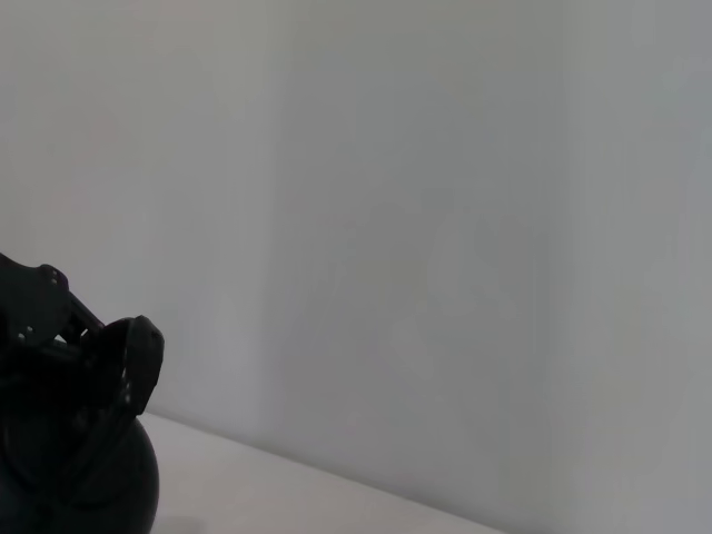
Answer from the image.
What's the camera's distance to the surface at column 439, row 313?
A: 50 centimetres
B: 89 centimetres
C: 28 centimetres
A
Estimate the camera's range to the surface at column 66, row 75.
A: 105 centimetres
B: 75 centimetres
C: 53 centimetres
B
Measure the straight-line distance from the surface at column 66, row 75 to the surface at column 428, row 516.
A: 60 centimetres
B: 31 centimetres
A
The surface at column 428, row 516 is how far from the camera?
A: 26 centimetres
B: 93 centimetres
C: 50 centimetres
C
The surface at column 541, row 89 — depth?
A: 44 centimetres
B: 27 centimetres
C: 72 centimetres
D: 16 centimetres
A
